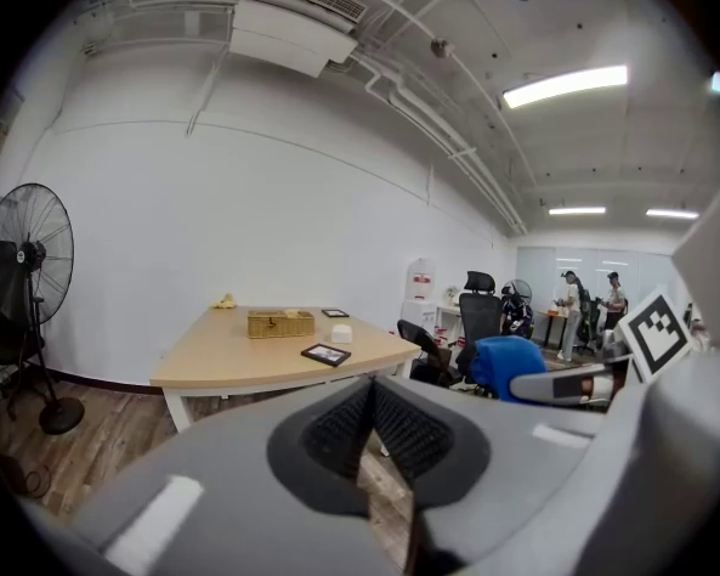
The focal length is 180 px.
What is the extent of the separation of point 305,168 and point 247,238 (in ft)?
2.564

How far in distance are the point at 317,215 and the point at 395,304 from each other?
124.0 centimetres

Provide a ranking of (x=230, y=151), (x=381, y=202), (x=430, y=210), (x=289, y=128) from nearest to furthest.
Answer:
(x=230, y=151)
(x=289, y=128)
(x=381, y=202)
(x=430, y=210)

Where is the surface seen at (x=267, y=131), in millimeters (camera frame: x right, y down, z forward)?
(-783, -1315, 1177)

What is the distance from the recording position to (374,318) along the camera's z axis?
75.03 inches

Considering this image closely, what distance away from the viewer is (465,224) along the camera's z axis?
2848 millimetres

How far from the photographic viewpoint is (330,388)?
0.095 meters

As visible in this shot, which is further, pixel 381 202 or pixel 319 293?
pixel 381 202

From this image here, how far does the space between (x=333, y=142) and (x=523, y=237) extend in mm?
5358

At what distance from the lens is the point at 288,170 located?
1323 mm

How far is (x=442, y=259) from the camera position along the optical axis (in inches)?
98.10

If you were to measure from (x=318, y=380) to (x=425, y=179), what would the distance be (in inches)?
105.20

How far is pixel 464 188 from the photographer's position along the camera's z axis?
282.4 cm

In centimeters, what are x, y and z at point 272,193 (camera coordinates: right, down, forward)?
(-69.3, -74.5, 128.4)

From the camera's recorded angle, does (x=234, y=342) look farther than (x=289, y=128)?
No

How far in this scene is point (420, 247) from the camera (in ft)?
7.272

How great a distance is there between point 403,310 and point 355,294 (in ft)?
2.150

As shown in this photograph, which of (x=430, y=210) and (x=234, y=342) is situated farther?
(x=430, y=210)

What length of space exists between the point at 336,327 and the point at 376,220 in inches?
54.07

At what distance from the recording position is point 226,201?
1111mm

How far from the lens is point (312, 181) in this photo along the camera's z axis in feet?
4.733

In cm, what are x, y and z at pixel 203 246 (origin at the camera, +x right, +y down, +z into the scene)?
(-111.1, -30.0, 106.0)

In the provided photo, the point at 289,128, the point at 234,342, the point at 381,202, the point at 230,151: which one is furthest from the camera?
the point at 381,202
